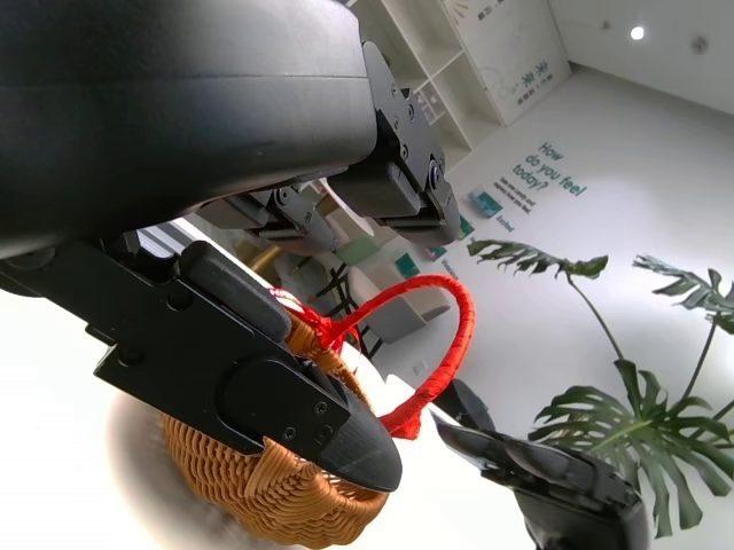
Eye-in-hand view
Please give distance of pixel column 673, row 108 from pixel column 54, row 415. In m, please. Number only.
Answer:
3.62
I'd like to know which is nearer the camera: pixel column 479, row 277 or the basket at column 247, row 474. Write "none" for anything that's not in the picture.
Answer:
basket at column 247, row 474
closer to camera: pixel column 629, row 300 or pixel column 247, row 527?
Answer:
pixel column 247, row 527
